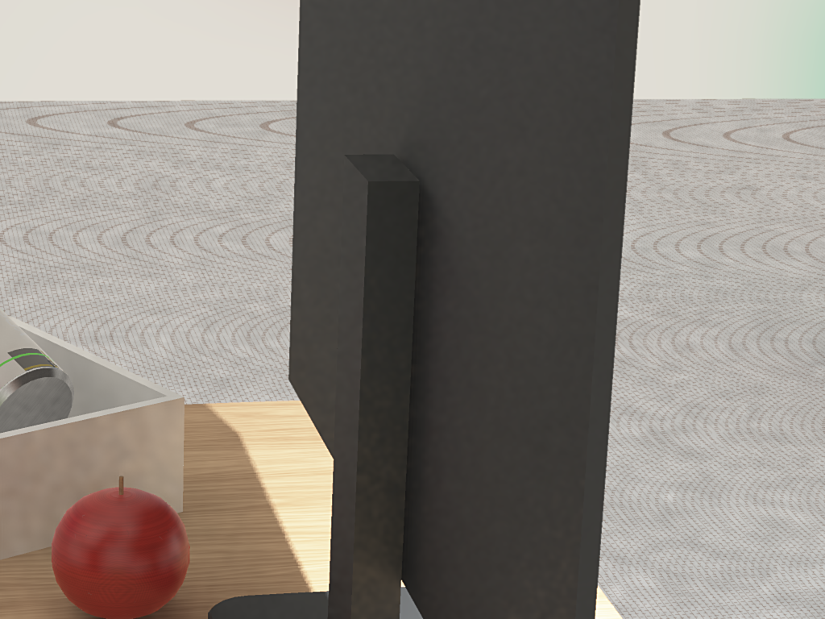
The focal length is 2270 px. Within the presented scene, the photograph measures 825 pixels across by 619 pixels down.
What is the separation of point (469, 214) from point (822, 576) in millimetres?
2176

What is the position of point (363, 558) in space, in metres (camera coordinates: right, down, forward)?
(-0.024, 0.124, 1.125)

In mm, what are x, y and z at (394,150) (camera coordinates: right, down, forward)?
(-9, -79, 1130)

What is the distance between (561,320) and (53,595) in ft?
1.68

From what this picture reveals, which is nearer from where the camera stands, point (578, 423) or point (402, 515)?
point (578, 423)

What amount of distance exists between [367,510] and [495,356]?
18.8 centimetres

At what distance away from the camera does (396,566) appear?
1.13 m

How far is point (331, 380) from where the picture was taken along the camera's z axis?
4.261 feet

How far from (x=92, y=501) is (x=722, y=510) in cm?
214.6

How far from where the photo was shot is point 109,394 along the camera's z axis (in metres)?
1.43

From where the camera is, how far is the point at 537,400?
0.90m

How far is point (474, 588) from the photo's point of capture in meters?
1.00

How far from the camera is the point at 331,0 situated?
1.27 m

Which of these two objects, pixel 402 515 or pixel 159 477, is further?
pixel 159 477

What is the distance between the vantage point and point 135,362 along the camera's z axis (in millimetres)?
3810

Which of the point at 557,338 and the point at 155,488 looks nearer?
the point at 557,338

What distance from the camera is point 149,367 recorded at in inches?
149.18

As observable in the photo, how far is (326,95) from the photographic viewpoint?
50.82 inches

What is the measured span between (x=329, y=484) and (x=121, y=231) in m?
3.20

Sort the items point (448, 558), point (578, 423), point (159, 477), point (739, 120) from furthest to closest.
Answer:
point (739, 120)
point (159, 477)
point (448, 558)
point (578, 423)

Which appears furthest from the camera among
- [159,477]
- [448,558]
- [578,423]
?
[159,477]

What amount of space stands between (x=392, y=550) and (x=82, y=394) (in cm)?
39.3

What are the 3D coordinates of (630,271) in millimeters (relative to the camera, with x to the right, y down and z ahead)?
(431, -76, 4490)
